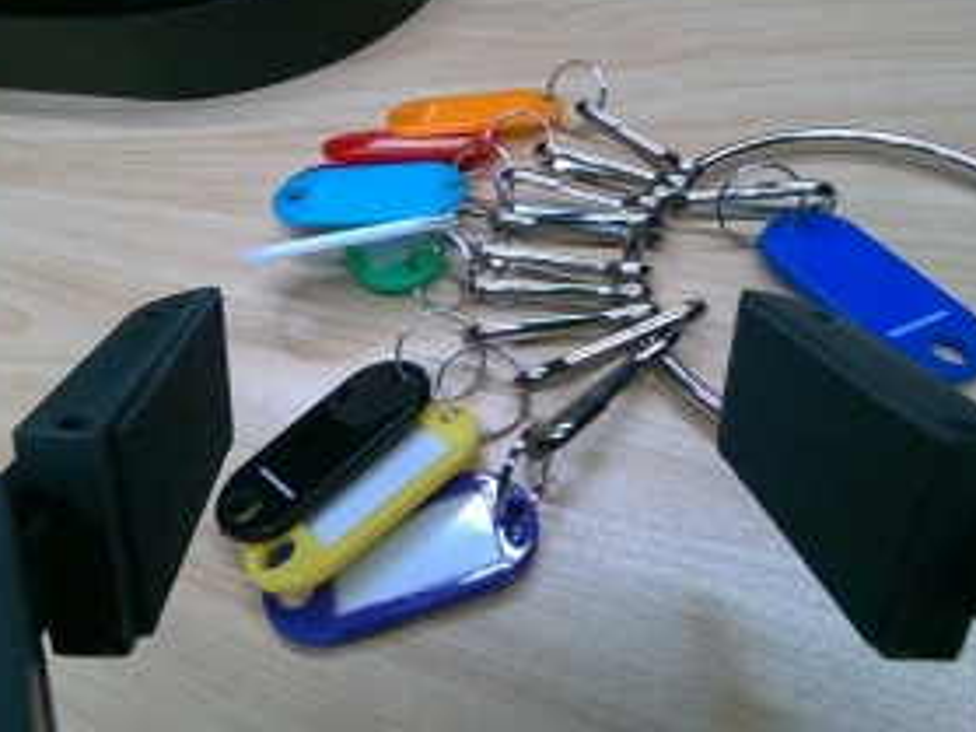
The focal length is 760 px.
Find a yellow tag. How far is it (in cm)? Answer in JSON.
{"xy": [295, 562], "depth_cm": 12.4}
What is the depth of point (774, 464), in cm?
8.8
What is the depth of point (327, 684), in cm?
11.8
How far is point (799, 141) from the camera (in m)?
0.179
